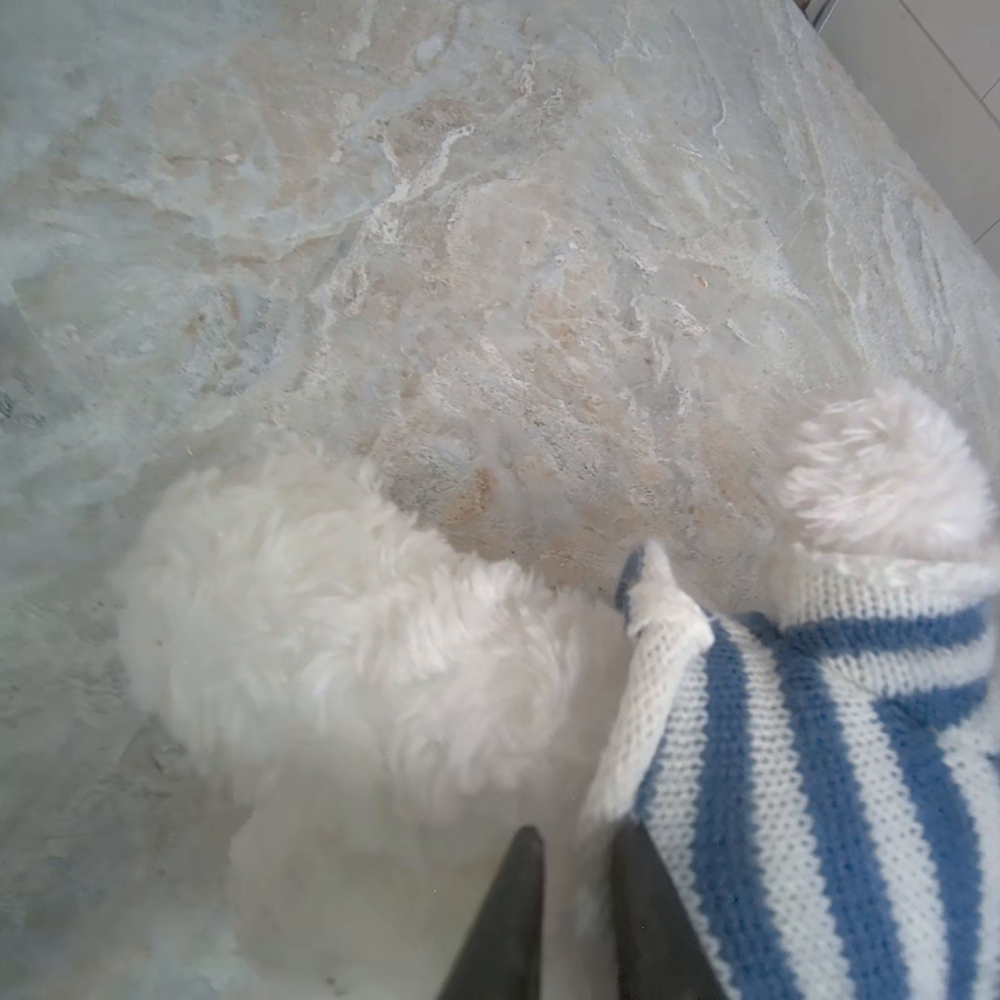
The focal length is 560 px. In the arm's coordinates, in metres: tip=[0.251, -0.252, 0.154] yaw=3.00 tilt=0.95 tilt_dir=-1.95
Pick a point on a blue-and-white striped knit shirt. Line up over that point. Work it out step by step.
Blue-and-white striped knit shirt: pixel (831, 814)
Where the gripper would land: (573, 856)
Offset right in the image ≈ 0.039 m
Offset up in the image ≈ 0.006 m
Image right, in the arm's axes = (cos(yaw), sin(yaw)) = (cos(3.00), sin(3.00)) = (-0.990, 0.141)
Image up, in the arm's axes = (-sin(yaw), cos(yaw)) = (-0.141, -0.990)
Move = offset right * image right + offset up * image up = 0.039 * (-0.990, 0.141) + 0.006 * (-0.141, -0.990) = (-0.039, 0.000) m
Target = tip + move = (0.251, -0.252) + (-0.039, 0.000) = (0.212, -0.252) m
Length of the move = sqrt((-0.039)^2 + 0.000^2) = 0.039 m
Lined up already (within 0.02 m)? 0.039 >= 0.02, so no
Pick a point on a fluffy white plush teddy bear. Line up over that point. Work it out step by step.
Fluffy white plush teddy bear: pixel (369, 672)
Where the gripper would land: (573, 856)
Offset right in the image ≈ -0.037 m
Offset up in the image ≈ 0.032 m
Image right, in the arm's axes = (cos(yaw), sin(yaw)) = (cos(3.00), sin(3.00)) = (-0.990, 0.141)
Image up, in the arm's axes = (-sin(yaw), cos(yaw)) = (-0.141, -0.990)
Move = offset right * image right + offset up * image up = -0.037 * (-0.990, 0.141) + 0.032 * (-0.141, -0.990) = (0.032, -0.037) m
Target = tip + move = (0.251, -0.252) + (0.032, -0.037) = (0.283, -0.289) m
Length of the move = sqrt(0.032^2 + (-0.037)^2) = 0.049 m
Lined up already (within 0.02 m)? 0.049 >= 0.02, so no
